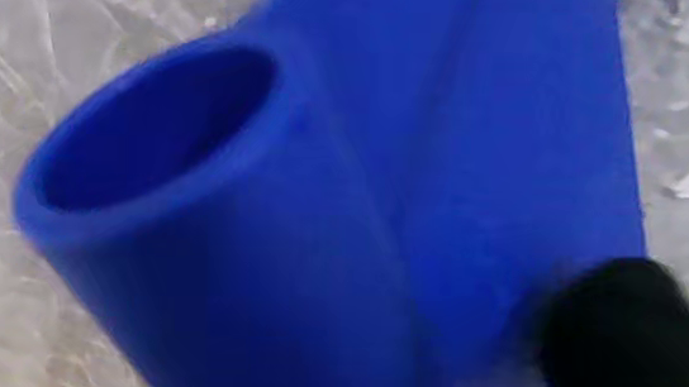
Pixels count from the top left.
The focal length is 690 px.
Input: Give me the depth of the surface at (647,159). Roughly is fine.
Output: 6 inches
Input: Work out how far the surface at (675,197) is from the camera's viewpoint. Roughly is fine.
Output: 6 inches
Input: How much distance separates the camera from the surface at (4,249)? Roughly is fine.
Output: 8 inches
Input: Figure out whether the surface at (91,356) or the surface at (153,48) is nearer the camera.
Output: the surface at (153,48)
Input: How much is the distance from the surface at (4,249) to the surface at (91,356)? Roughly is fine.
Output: 2 inches
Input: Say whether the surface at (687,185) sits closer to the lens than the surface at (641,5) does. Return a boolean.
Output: false
